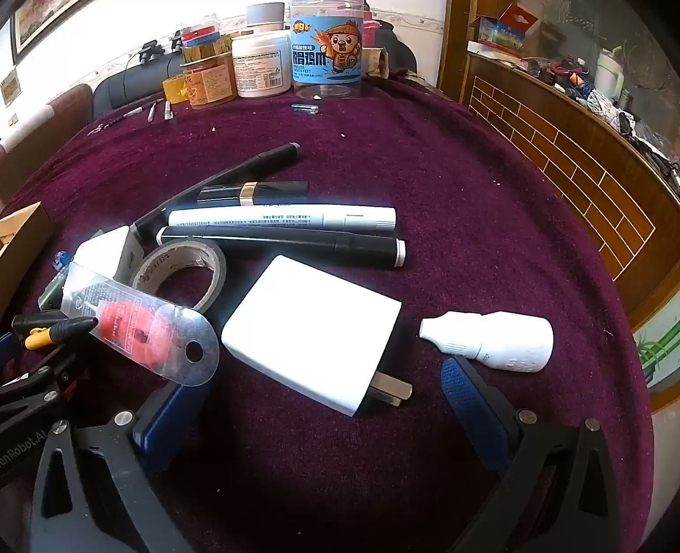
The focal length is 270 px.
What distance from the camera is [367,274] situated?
0.14 metres

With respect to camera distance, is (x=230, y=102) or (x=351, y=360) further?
(x=230, y=102)

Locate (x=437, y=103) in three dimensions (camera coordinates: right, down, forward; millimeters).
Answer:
(120, -207, 266)

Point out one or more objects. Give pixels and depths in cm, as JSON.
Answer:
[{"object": "white charger", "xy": [312, 330], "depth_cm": 9.4}]

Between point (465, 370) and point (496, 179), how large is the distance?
199 mm

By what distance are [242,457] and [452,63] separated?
5.368 feet

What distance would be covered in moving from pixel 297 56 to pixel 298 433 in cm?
39.6

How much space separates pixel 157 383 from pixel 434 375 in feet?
0.42

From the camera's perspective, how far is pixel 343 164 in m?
0.21

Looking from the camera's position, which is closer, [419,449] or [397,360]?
[419,449]

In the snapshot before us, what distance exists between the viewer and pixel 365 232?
0.15 meters

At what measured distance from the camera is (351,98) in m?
0.31

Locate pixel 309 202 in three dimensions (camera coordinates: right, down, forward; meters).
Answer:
(-0.020, -0.050, 0.178)

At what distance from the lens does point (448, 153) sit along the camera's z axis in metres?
0.23

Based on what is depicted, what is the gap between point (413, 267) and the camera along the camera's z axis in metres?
0.15

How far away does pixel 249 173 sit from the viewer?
18.4 cm

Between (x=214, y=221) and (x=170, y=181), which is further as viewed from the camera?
(x=170, y=181)

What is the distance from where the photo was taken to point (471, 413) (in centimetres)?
7.9
